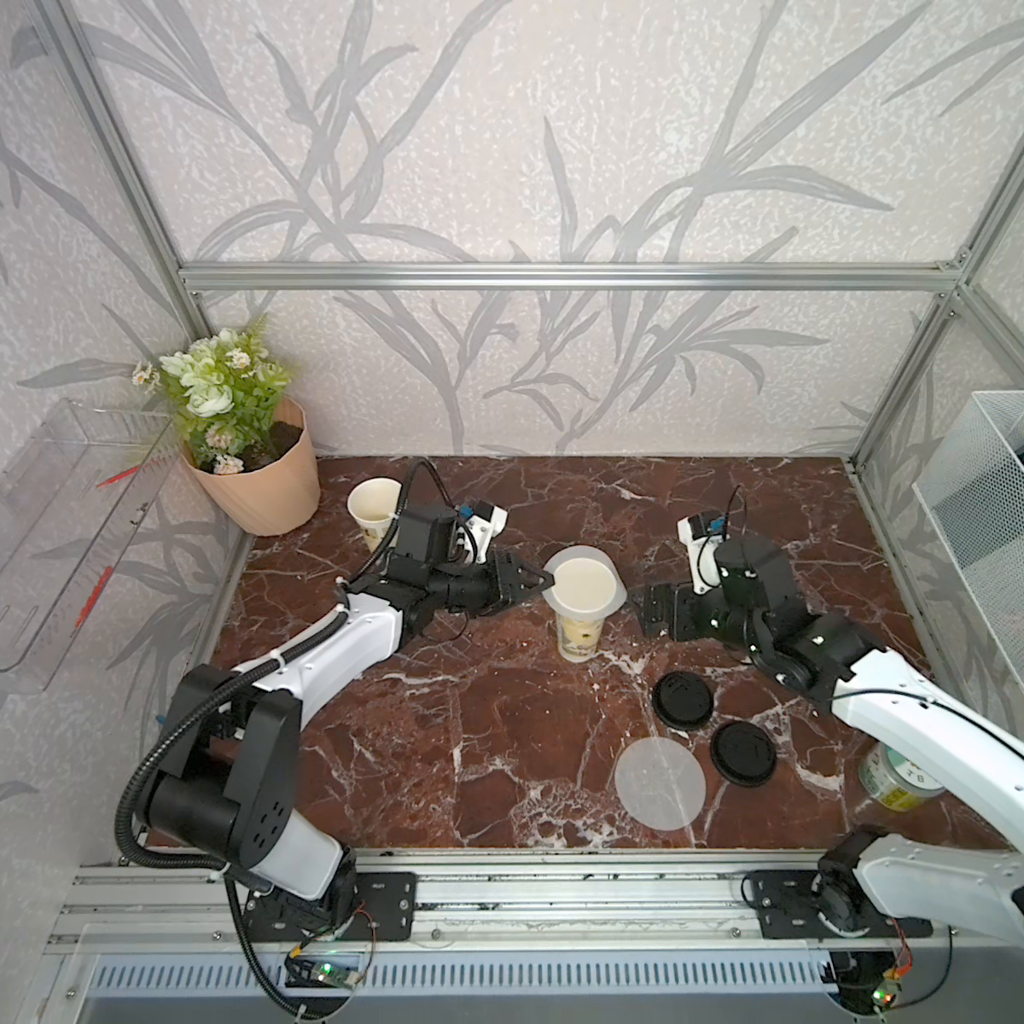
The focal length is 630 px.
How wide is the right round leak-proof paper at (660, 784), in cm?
11.8
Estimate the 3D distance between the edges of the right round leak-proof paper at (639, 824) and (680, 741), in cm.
12.3
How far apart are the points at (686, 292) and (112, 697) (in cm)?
102.7
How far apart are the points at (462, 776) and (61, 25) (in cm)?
101.9
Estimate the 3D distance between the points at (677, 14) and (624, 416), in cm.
61.8
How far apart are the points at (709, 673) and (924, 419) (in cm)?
59.7
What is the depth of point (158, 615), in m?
0.95
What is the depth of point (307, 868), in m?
0.61
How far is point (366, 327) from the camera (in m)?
1.05
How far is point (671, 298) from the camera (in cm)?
101.9
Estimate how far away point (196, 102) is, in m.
0.79
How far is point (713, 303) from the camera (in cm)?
102.8
